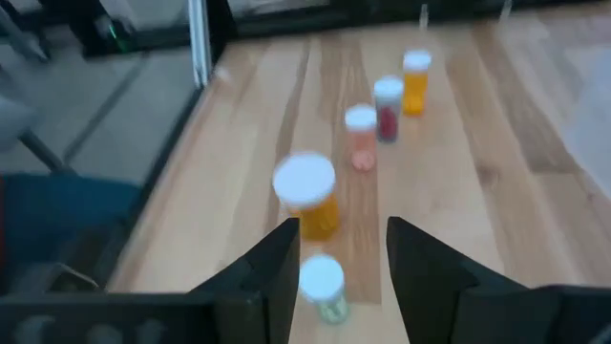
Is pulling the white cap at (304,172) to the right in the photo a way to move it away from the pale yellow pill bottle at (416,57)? no
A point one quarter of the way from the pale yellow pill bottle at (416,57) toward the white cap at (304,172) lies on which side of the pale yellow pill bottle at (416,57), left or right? left
